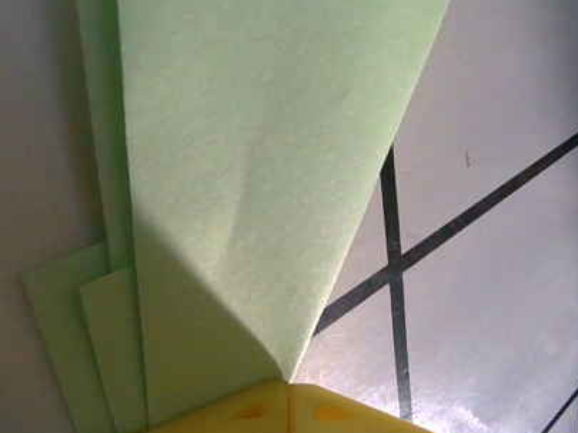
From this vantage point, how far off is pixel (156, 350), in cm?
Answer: 7.4 cm
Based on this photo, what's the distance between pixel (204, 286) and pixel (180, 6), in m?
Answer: 0.036 m
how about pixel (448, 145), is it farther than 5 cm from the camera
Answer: Yes
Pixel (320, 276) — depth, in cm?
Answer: 9.3 cm
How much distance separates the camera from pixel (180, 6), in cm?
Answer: 6.4 cm
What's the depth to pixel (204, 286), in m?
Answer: 0.077 m
